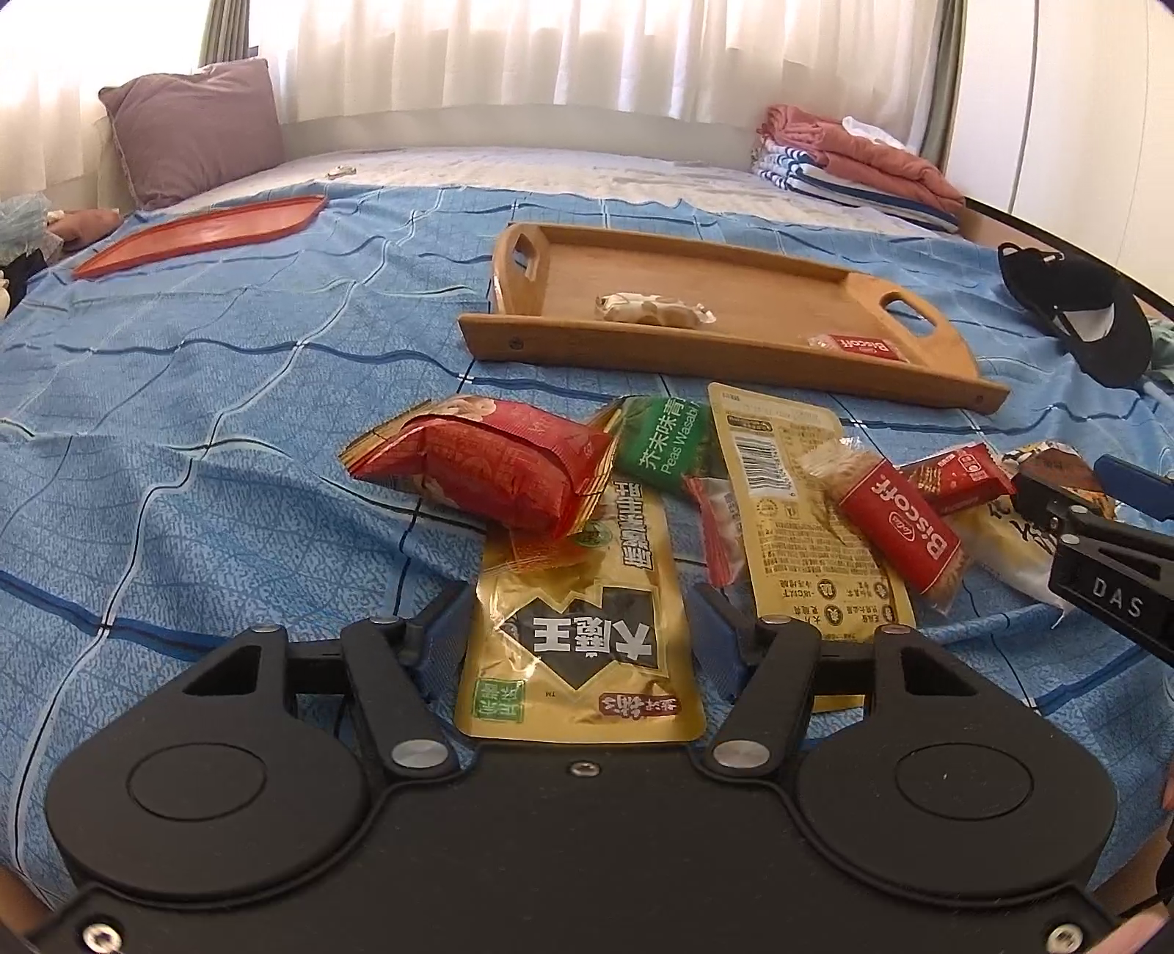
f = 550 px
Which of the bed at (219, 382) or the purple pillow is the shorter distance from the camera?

the bed

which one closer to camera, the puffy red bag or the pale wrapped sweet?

The puffy red bag is the nearer one.

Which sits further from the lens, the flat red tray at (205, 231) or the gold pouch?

The flat red tray is more distant.

